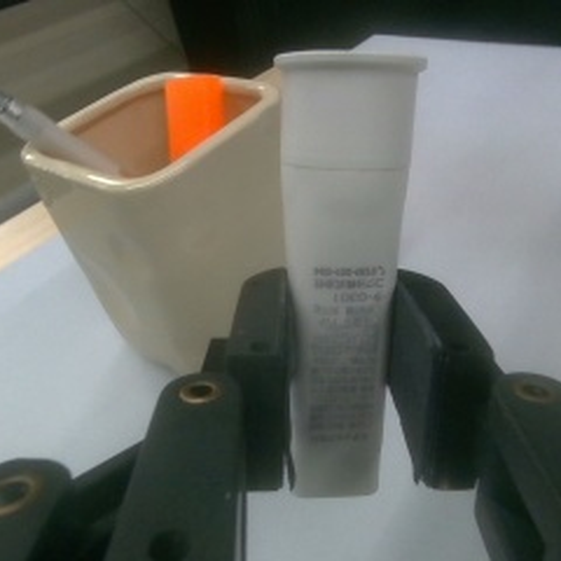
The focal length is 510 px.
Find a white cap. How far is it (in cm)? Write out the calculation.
Location: (349, 89)
Opposite edges: (284, 107), (412, 113)
Span in pixels = sqrt((412 - 284)**2 + (113 - 107)**2) = 128 px
Actual span ~ 2.1 cm
Distance = focal length * actual span / span in pixels = 510 * 2.1 / 128 = 8.4 cm
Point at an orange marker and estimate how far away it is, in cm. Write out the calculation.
Location: (195, 92)
Opposite edges: (167, 118), (223, 118)
Span in pixels = 223 - 167 = 56 px
Actual span ~ 2.3 cm
Distance = focal length * actual span / span in pixels = 510 * 2.3 / 56 = 20.9 cm
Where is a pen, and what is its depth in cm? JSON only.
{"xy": [19, 115], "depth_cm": 17.6}
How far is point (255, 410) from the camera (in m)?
0.077
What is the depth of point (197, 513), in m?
0.051
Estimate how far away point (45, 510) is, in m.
0.054
